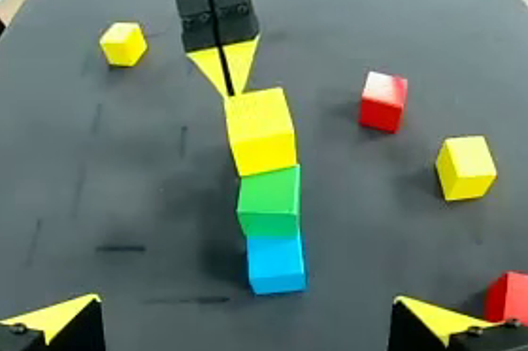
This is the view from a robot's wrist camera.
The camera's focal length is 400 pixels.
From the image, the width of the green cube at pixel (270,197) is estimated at 30 millimeters.
